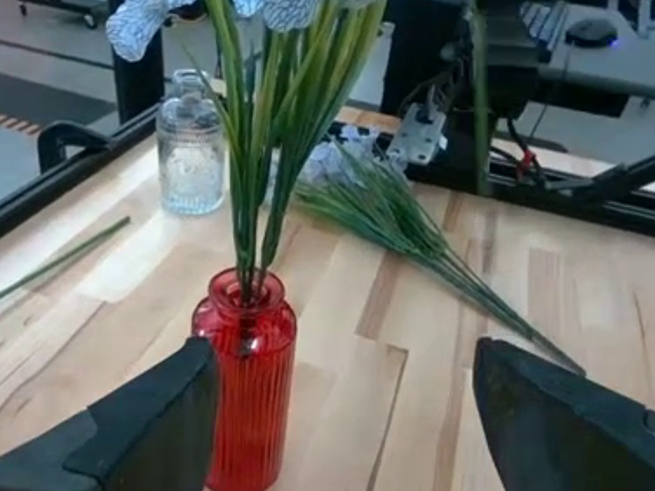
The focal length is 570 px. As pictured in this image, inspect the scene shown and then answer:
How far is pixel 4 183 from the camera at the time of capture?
6.854 feet

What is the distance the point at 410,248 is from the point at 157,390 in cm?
45.0

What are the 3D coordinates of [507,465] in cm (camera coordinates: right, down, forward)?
(2.9, 3.6, 9.3)

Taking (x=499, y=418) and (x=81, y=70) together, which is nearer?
(x=499, y=418)

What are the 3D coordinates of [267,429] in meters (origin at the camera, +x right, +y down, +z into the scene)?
(-0.031, 0.095, 0.287)

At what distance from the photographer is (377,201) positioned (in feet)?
1.765

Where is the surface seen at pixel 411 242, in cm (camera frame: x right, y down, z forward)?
(7.7, -0.2, 52.4)

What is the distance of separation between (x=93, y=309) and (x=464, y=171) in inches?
16.42

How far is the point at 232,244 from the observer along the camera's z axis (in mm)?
507

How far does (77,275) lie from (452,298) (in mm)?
311

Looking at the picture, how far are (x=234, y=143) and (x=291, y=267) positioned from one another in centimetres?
27.8

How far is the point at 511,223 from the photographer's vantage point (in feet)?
1.978

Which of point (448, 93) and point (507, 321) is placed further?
point (448, 93)

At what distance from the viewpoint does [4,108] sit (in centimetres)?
259.8

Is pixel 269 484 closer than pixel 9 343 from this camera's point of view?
Yes

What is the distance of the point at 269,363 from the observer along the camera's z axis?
0.258 metres

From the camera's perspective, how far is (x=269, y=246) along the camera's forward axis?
0.243 metres

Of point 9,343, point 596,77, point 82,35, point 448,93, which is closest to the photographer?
point 9,343

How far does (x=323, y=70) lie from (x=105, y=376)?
10.45 inches

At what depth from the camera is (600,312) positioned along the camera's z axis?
0.496 m

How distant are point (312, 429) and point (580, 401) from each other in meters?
0.295

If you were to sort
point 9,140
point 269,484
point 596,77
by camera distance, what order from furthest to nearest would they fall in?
point 9,140 > point 596,77 > point 269,484

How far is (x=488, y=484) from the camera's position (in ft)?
1.108
